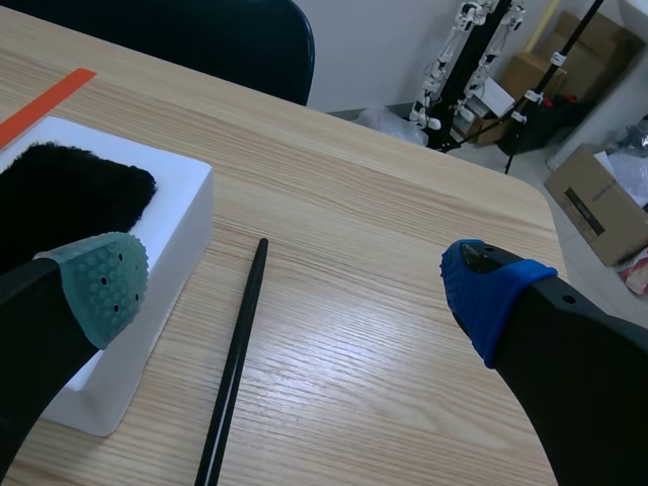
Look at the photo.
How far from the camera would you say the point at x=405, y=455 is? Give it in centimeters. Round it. It's 26 cm away.
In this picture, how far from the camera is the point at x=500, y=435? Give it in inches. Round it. Looks like 11 in.
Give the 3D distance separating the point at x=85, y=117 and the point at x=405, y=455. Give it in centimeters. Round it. approx 40 cm
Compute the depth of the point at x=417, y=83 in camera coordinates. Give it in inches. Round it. It's about 67 in away.
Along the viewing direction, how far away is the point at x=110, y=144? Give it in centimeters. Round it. It's about 25 cm away.
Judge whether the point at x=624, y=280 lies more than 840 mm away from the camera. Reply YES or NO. YES
